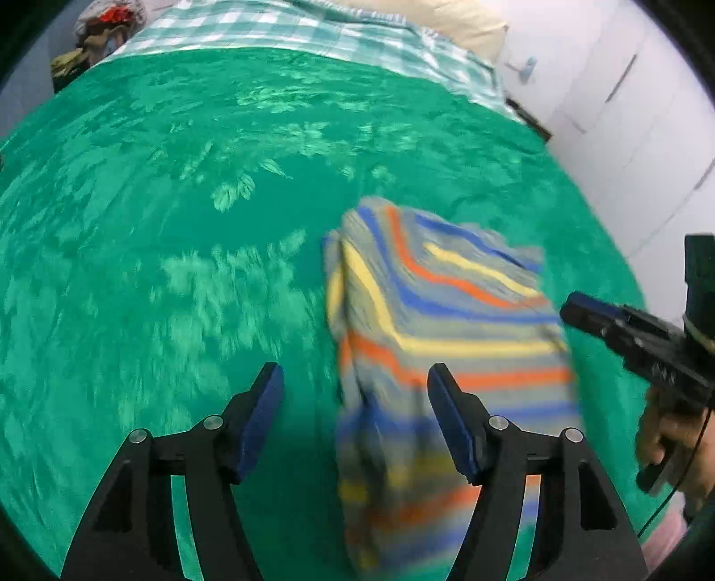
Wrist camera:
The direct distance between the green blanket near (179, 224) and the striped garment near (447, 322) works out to 21 centimeters.
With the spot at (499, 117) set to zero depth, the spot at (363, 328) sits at -45 centimeters.
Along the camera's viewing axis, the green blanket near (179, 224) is 17 centimeters out.
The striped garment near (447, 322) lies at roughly 18 centimeters from the camera.
